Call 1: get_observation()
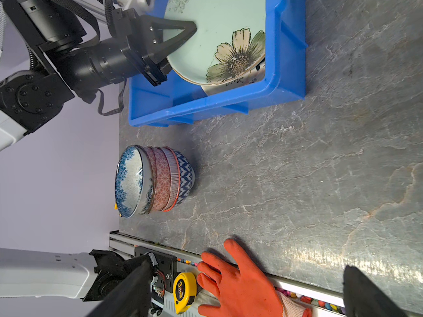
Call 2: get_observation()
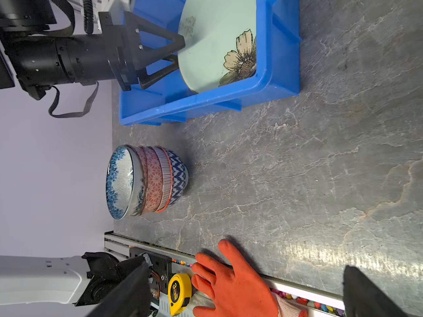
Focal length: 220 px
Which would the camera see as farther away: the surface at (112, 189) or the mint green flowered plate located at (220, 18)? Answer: surface at (112, 189)
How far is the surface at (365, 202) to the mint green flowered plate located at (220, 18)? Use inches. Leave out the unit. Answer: 13
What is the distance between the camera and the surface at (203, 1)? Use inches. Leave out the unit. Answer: 15
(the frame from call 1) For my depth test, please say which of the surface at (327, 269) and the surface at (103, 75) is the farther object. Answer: surface at (103, 75)
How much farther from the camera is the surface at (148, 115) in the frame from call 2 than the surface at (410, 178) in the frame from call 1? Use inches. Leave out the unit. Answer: 7
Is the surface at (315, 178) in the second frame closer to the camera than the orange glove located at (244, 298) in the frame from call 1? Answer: Yes.
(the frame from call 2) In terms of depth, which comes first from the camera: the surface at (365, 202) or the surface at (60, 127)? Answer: surface at (365, 202)
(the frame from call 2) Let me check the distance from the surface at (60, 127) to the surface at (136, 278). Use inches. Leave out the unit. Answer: 32
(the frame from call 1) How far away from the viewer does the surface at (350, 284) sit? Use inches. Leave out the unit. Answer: 3
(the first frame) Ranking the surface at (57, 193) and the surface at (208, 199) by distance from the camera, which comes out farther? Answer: surface at (57, 193)
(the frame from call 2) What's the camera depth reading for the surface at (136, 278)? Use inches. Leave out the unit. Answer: 4
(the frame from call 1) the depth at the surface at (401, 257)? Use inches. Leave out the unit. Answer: 8
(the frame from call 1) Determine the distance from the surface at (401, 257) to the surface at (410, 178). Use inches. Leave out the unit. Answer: 3
